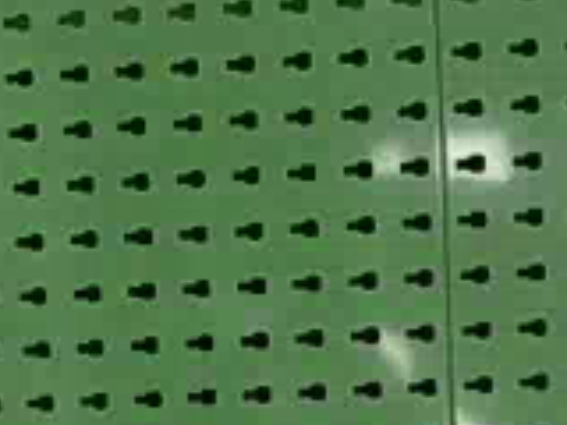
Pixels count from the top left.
* **depth reading for point [260, 295] (cm):** 69.6
* **estimated 3D distance, point [178, 267] to point [352, 224] (cm):** 16.2
* **point [352, 224] distance to camera (cm):** 70.9
* **depth of point [178, 267] (cm):** 68.8
* **measured depth of point [86, 239] (cm):** 68.7
